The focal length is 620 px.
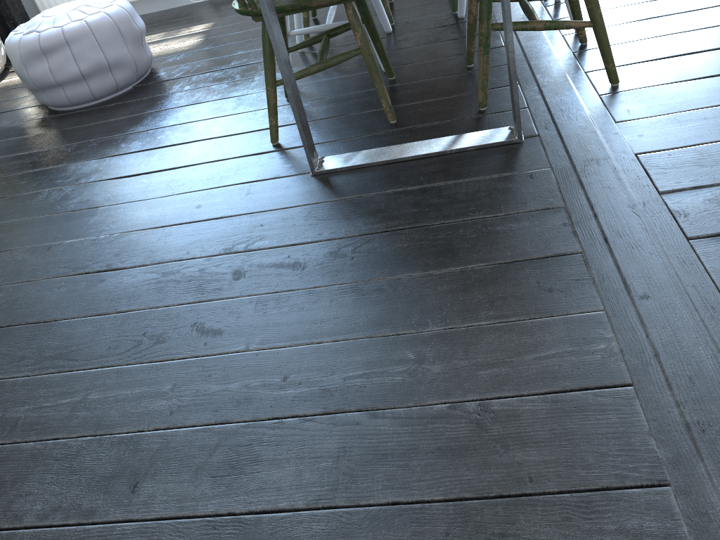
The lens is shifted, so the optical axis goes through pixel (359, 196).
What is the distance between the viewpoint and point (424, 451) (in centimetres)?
101

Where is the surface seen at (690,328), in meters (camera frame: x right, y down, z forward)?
(0.58, 0.23, 1.08)

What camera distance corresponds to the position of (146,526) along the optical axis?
39.6 inches

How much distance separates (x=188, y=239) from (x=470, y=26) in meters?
1.18

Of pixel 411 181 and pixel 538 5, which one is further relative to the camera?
pixel 538 5

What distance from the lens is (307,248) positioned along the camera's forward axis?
1.54 meters

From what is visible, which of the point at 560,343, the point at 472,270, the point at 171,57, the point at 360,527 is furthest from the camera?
the point at 171,57

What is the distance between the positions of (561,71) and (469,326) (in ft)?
3.75

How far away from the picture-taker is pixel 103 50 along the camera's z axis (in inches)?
106

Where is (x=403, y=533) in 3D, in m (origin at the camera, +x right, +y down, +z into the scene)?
(0.06, 0.49, 0.91)

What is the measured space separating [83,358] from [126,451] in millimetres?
321

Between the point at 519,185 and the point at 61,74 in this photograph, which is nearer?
the point at 519,185

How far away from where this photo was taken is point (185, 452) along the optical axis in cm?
111

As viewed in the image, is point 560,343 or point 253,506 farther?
point 560,343

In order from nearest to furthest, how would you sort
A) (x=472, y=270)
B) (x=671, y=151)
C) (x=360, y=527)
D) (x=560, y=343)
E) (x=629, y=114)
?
1. (x=360, y=527)
2. (x=560, y=343)
3. (x=472, y=270)
4. (x=671, y=151)
5. (x=629, y=114)

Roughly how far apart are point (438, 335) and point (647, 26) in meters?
1.56

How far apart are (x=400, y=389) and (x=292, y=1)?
3.85 ft

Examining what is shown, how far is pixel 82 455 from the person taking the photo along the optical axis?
116cm

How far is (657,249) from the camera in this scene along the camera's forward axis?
1.26m

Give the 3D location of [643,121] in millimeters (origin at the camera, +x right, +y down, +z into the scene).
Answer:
(768, -201, 1676)

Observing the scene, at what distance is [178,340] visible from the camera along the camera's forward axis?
1.36 meters

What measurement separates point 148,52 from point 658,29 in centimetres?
221

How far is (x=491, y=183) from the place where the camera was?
160 cm
